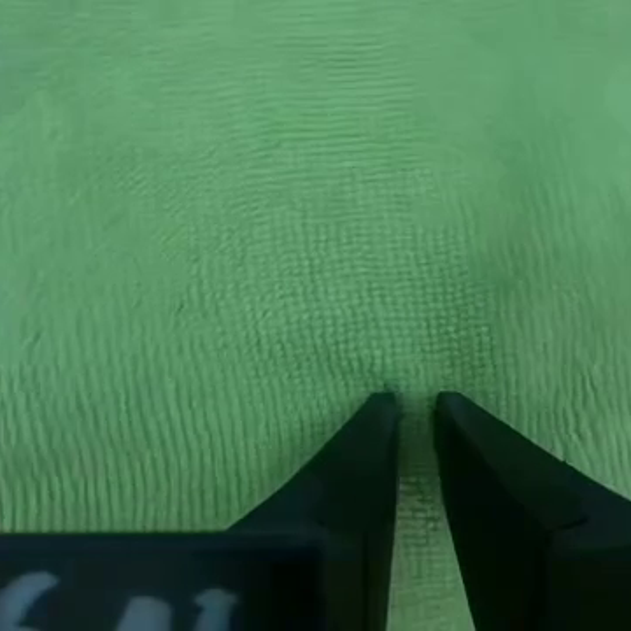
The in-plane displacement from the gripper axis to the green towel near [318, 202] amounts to 2 cm left and 4 cm up.
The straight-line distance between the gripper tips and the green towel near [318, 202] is 5 cm.
